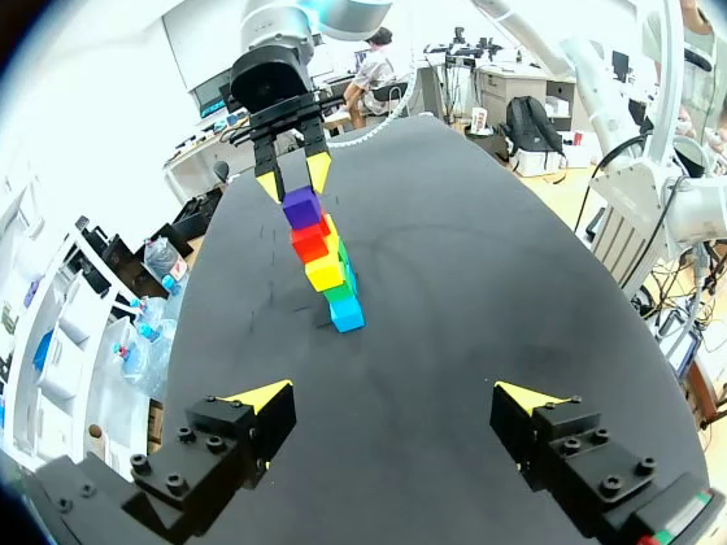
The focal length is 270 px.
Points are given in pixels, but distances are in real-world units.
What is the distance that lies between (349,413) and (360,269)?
0.644 ft

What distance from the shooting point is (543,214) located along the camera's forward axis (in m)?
0.364

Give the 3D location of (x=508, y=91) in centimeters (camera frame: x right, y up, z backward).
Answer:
(97.2, 130.8, -141.8)

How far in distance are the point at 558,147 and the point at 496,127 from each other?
50.9 cm

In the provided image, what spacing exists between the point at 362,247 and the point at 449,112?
8.795ft

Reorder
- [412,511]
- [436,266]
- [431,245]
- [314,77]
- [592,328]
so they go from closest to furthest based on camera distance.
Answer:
[412,511], [592,328], [436,266], [431,245], [314,77]

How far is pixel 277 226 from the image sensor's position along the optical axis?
0.517 meters

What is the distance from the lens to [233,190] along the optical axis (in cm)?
73.8

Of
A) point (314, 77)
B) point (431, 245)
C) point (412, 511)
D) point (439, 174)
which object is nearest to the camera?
point (412, 511)

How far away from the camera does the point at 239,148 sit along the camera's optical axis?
283.8 cm

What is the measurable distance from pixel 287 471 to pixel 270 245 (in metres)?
0.372

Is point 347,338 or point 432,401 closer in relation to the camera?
point 432,401

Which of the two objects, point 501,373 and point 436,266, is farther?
point 436,266

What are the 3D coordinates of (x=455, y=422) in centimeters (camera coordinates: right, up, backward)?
(8.4, -14.2, -21.9)

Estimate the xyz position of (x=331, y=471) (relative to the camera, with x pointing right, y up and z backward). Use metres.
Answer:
(-0.037, -0.193, -0.215)

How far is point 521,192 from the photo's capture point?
413 mm

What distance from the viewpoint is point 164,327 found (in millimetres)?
999

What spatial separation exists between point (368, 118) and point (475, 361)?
2417 millimetres

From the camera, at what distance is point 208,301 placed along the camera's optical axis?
42.7 cm

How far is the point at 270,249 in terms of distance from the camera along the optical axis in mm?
471

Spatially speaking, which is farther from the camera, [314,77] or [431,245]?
[314,77]

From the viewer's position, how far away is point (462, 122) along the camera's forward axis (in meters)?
2.378

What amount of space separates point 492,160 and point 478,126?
1616 mm
